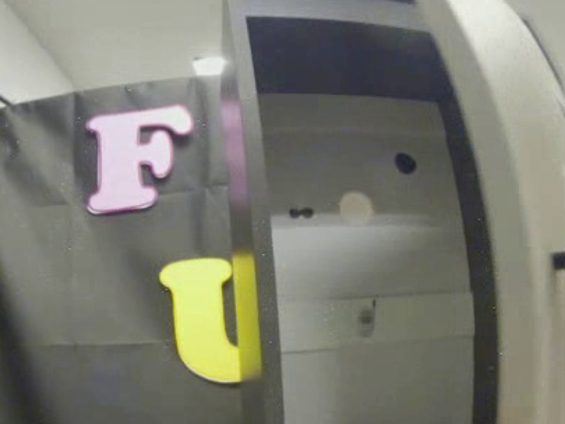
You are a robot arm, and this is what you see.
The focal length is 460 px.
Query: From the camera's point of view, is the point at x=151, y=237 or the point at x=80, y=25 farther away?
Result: the point at x=80, y=25
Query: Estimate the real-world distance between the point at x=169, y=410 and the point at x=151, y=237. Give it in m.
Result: about 0.43 metres
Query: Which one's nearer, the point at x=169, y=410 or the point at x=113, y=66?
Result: the point at x=169, y=410
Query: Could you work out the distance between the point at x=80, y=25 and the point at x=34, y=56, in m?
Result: about 0.35 metres
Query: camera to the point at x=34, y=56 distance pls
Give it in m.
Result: about 2.28 metres
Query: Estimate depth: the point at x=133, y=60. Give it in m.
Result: about 2.71 metres
